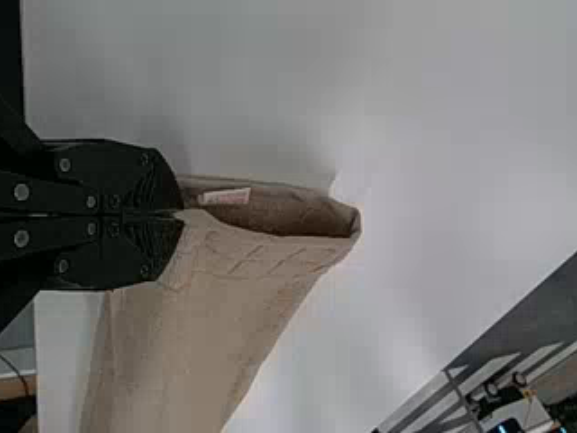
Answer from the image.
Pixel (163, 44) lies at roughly 6.8 in from the camera.
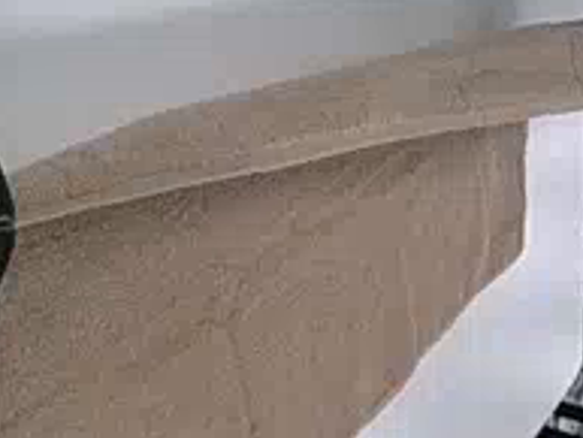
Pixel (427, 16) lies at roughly 19.9 in from the camera.
